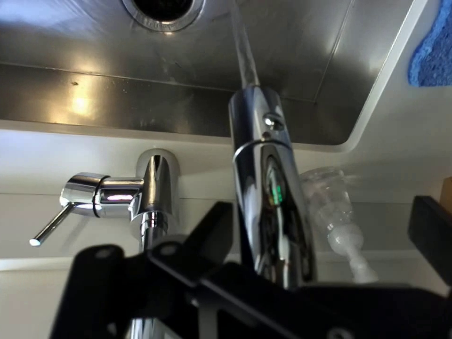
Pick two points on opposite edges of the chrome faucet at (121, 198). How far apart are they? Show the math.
Actual size ≈ 12.6 cm
Endpoints: (60, 195), (178, 201)
Apparent size = √((178 − 60)² + (201 − 195)²) = 118 px
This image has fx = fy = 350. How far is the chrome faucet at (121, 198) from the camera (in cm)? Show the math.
Distance from the camera = focal length × actual size ÷ apparent size = 350 × 12.6 ÷ 118 = 37.4 cm
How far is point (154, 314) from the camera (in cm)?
11.4
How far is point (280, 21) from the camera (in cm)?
54.4
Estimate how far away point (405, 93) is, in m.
0.465
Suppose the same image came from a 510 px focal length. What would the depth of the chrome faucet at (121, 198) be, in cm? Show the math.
Distance from the camera = focal length × actual size ÷ apparent size = 510 × 12.6 ÷ 118 = 54.5 cm
